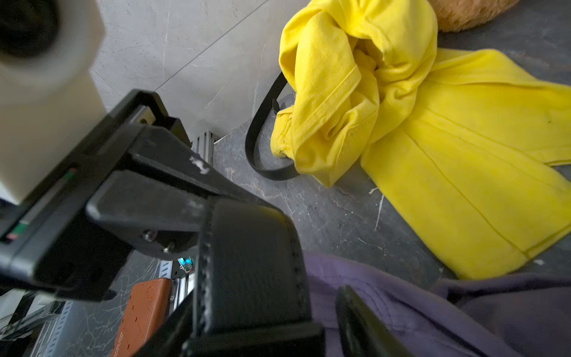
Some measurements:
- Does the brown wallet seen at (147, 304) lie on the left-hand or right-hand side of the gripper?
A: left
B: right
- A
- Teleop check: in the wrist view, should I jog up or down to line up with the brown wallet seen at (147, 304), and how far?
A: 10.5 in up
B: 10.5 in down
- B
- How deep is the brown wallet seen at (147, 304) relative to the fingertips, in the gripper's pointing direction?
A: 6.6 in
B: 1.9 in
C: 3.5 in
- A
